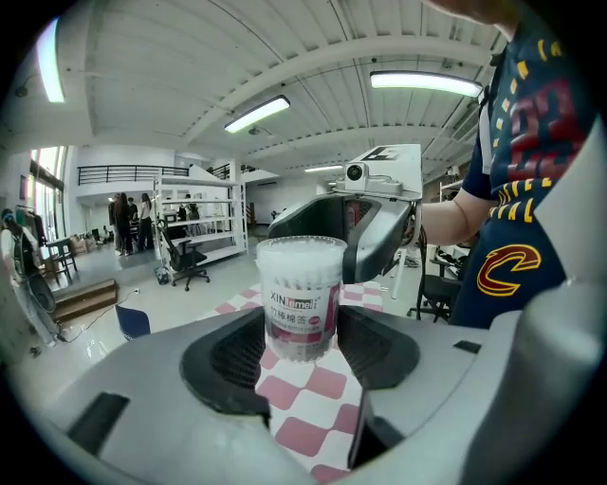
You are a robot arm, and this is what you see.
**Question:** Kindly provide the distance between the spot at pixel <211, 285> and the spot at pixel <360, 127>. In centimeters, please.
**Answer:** 418.2 cm

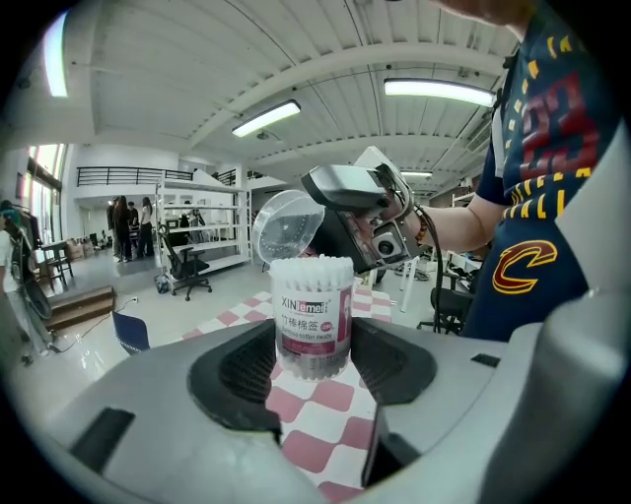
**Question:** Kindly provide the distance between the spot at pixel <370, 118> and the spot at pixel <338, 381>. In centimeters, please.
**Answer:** 317.8 cm

